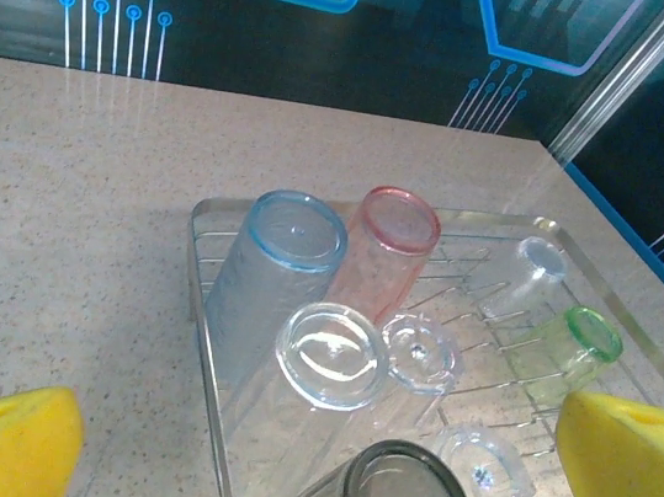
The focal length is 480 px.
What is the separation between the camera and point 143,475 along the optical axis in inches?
12.65

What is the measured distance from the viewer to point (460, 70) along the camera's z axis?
2.551ft

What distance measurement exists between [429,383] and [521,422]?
208mm

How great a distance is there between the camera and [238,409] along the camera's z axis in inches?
13.86

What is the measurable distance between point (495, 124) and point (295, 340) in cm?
78.1

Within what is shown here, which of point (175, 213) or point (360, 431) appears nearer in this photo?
point (360, 431)

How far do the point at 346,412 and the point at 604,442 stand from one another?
0.534 feet

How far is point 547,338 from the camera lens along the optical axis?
46.0cm

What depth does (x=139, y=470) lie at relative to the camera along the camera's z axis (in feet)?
1.057

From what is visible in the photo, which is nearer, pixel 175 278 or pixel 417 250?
pixel 417 250

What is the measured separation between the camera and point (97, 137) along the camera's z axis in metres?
0.523

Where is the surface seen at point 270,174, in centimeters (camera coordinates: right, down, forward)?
(-7.6, -9.2, 58.9)

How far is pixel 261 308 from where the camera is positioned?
294 millimetres

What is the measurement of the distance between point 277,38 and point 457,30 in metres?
0.276

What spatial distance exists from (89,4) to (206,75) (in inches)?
6.46

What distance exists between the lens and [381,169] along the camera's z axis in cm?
68.8

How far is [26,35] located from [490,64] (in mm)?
671

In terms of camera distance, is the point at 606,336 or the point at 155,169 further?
the point at 155,169

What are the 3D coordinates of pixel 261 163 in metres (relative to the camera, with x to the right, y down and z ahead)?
(-0.088, -0.107, 0.598)

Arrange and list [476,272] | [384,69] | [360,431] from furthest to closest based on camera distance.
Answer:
1. [384,69]
2. [476,272]
3. [360,431]

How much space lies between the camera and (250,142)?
24.41 inches

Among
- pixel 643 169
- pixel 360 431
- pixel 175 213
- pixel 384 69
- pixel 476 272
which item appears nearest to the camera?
pixel 360 431

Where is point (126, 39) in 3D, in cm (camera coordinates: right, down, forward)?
(-26.0, -26.4, 58.6)
